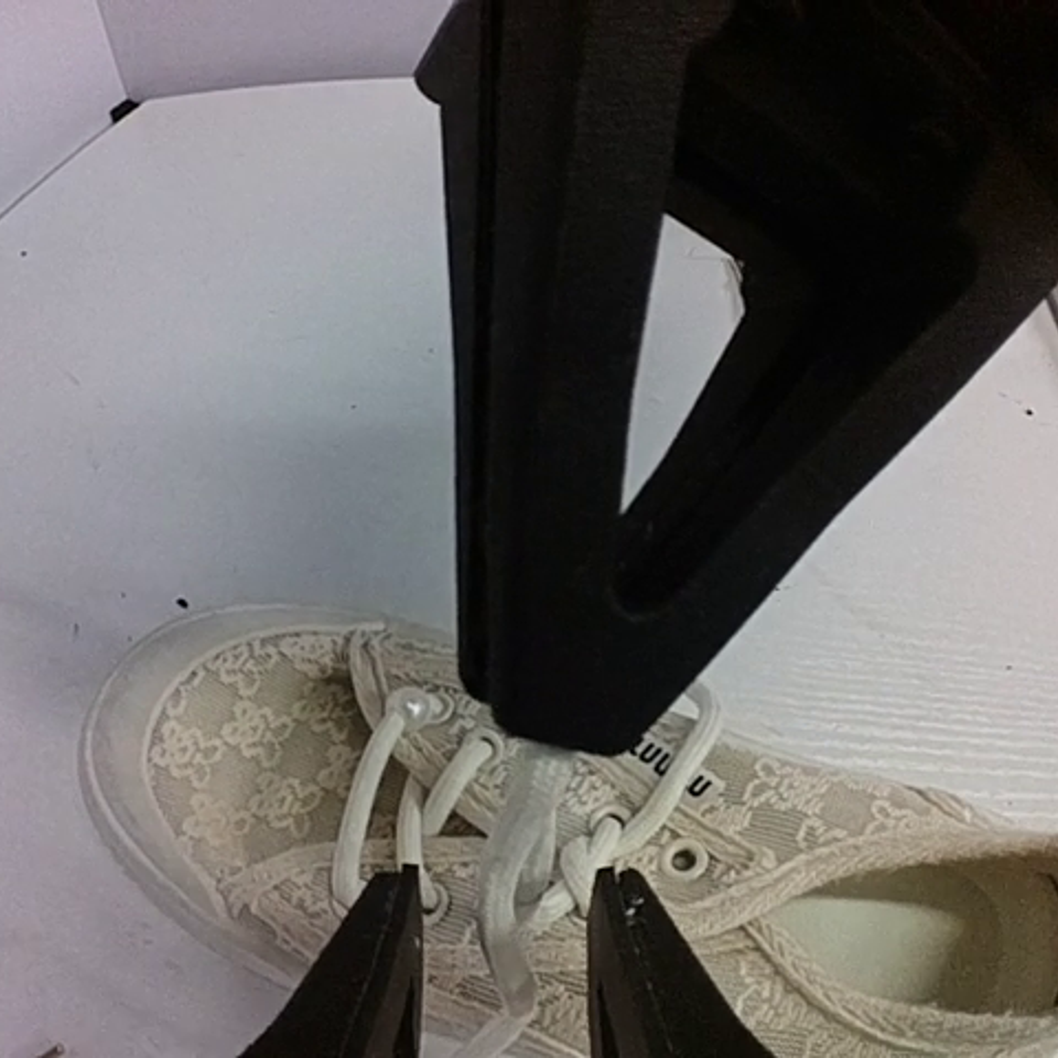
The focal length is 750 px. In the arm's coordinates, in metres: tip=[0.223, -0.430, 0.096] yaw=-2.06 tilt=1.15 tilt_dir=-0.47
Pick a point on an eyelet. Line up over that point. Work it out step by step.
Eyelet: pixel (682, 858)
Spot straight below the gripper: (528, 928)
Gap right in the picture ≈ 0.028 m
Gap up in the picture ≈ 0.013 m
Picture right, in the arm's axes = (cos(yaw), sin(yaw)) = (cos(-2.06), sin(-2.06)) = (-0.470, -0.883)
Picture up, in the arm's axes = (-sin(yaw), cos(yaw)) = (0.883, -0.470)
Move = gap right × picture right + gap up × picture up = 0.028 × (-0.470, -0.883) + 0.013 × (0.883, -0.470) = (-0.002, -0.031) m
Goal = tip + move = (0.223, -0.430) + (-0.002, -0.031) = (0.221, -0.461) m
Length of the move = √((-0.002)² + (-0.031)²) = 0.031 m
Lined up to begin with (within 0.02 m)? 0.031 ≥ 0.02, so no
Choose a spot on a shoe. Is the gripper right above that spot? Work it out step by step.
Shoe: pixel (869, 915)
Spot straight below the gripper: (528, 928)
Gap right in the picture ≈ 0.070 m
Gap up in the picture ≈ -0.001 m
Picture right, in the arm's axes = (cos(yaw), sin(yaw)) = (cos(-2.06), sin(-2.06)) = (-0.470, -0.883)
Picture up, in the arm's axes = (-sin(yaw), cos(yaw)) = (0.883, -0.470)
Move = gap right × picture right + gap up × picture up = 0.070 × (-0.470, -0.883) + (-0.001) × (0.883, -0.470) = (-0.034, -0.061) m
Goal = tip + move = (0.223, -0.430) + (-0.034, -0.061) = (0.189, -0.491) m
Length of the move = √((-0.034)² + (-0.061)²) = 0.070 m
Lined up (within 0.02 m)? 0.070 ≥ 0.02, so no
